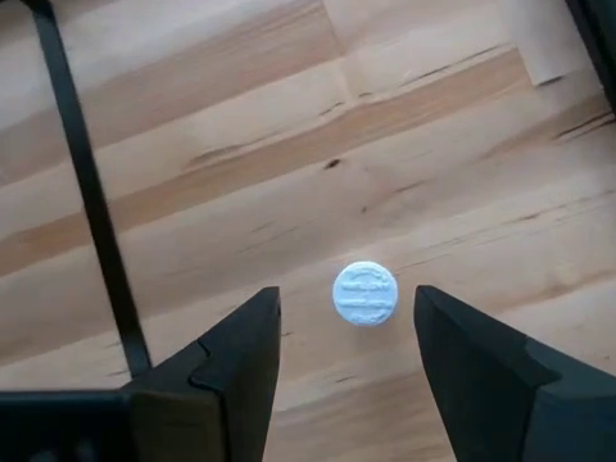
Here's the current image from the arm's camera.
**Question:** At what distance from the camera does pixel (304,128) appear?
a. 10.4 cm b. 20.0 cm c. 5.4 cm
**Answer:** b

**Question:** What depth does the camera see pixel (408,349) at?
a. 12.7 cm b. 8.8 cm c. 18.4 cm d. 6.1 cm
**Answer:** c

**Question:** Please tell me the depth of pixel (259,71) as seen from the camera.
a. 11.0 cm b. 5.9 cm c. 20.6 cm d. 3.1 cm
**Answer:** c

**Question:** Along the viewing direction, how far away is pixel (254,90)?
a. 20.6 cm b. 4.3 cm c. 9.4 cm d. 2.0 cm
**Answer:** a

